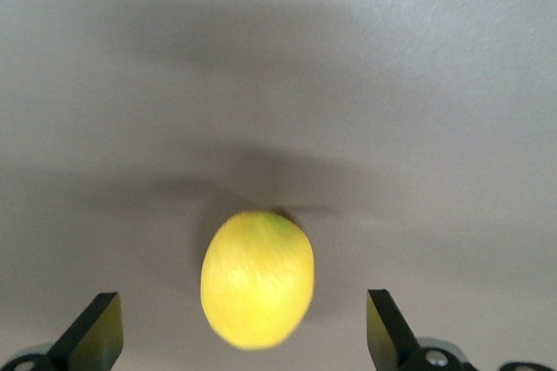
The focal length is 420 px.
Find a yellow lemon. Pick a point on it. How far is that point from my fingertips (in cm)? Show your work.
Where the fingertips would meet: at (244, 296), depth: about 16.4 cm
Yellow lemon: at (257, 279), depth: about 19.6 cm
Forward = object depth - fingertip depth = 19.6 - 16.4 = 3.2 cm
Right of the fingertips: about 0.4 cm
Down from the fingertips: about 0.4 cm
Straight-line distance = sqrt(forward^2 + right^2 + down^2) = sqrt(3.2^2 + 0.4^2 + 0.4^2) = 3.2 cm
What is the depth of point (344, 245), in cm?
24.2
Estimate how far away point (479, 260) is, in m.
0.235
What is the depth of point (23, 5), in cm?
22.4
